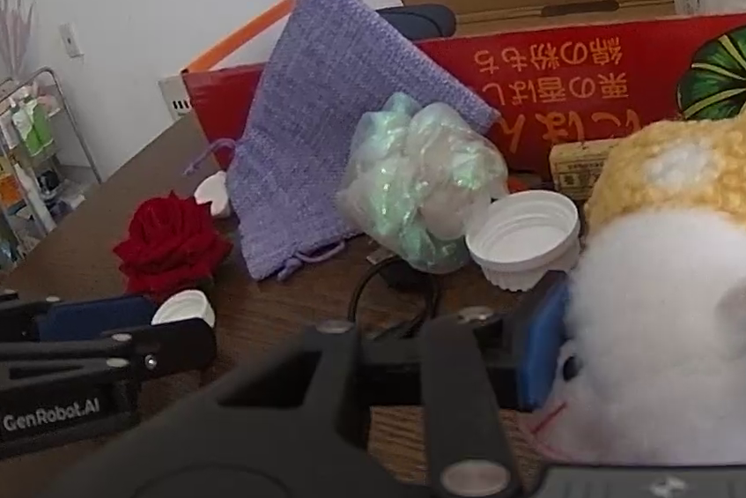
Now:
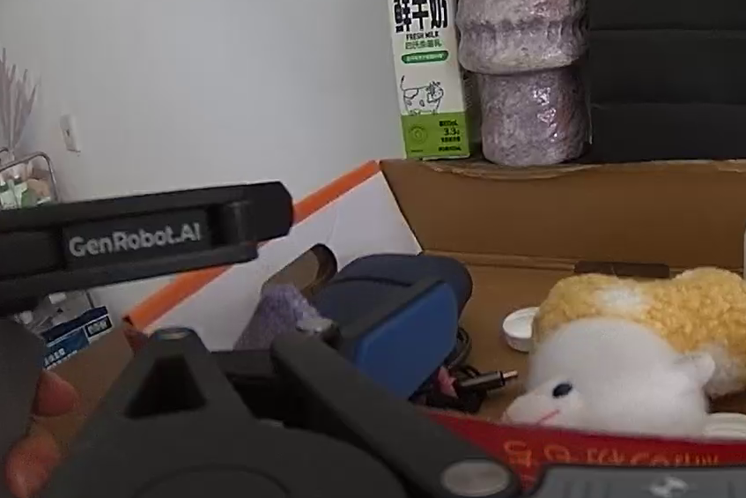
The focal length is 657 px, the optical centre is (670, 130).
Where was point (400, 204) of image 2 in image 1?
out of view
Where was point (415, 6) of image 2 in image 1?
out of view
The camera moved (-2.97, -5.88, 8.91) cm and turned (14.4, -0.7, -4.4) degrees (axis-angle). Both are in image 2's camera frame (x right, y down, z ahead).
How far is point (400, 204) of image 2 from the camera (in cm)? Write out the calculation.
Same point in image 1: out of view, so can't triangulate
Depth ≈ 41.0 cm
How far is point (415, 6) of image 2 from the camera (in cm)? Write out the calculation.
Same point in image 1: out of view, so can't triangulate
Depth ≈ 61.9 cm
